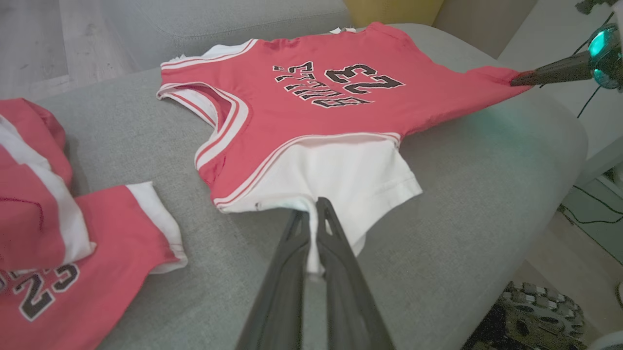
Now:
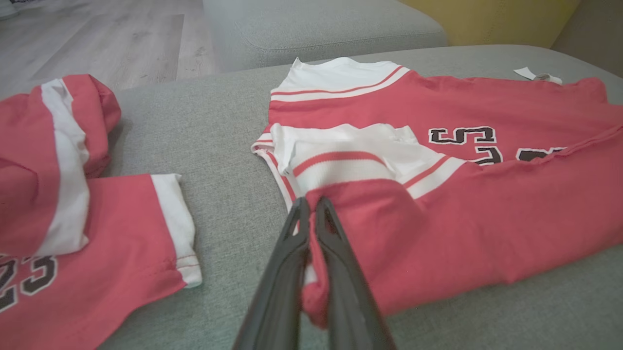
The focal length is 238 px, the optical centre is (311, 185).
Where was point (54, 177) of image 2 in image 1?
[53, 204]
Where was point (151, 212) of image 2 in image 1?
[141, 213]
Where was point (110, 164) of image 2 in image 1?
[74, 181]
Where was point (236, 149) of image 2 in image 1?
[191, 151]
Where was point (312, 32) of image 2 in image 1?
[226, 16]
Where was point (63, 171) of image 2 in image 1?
[57, 198]
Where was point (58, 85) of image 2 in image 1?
out of view
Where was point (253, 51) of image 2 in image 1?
[167, 39]
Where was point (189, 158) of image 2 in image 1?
[151, 164]
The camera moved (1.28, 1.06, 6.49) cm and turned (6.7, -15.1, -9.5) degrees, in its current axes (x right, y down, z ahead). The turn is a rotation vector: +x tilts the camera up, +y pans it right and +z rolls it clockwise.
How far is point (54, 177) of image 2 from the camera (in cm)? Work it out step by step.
Match in image 1: (53, 204)
Lens distortion: too large to triangulate
Depth by eye ≈ 12.6 cm
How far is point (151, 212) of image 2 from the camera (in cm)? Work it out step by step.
Match in image 1: (141, 213)
Lens distortion: small
With the camera's turn undone = (141, 213) rotated by (-6.7, 15.1, 9.5) degrees = (217, 216)
Parallax in x = 217 - 151 = 66 px
Pixels from centre = 217 - 311 = -94 px
Depth = (focal length * move right - pixels from centre * move ahead) / parallax = (238 * 1.28 - (-94) * 6.49) / 66 = (304.64 - (-610.06)) / 66 = 914.7 / 66 = 13.9 cm
